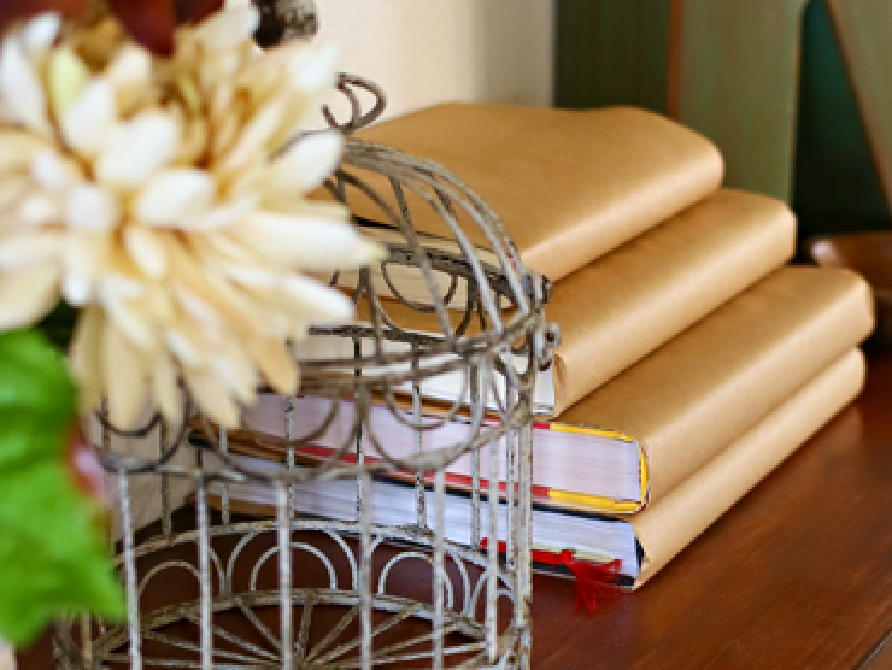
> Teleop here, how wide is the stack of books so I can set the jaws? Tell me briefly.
Just about 21.8 cm.
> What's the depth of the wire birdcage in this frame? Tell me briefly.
116.0 cm, roughly.
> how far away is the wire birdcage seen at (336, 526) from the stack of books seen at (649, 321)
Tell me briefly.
Somewhere around 15.3 cm.
